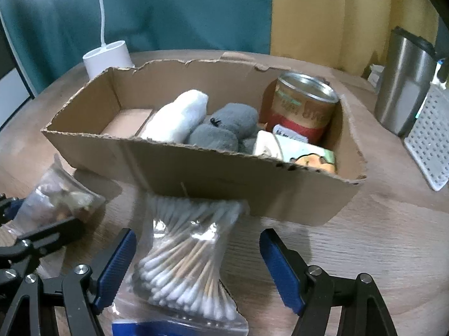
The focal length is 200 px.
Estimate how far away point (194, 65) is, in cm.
17.3
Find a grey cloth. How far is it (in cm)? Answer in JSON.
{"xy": [209, 137], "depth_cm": 14.3}
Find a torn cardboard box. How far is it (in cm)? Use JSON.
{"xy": [109, 139], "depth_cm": 10.9}
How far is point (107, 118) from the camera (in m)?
0.223
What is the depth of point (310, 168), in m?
0.080
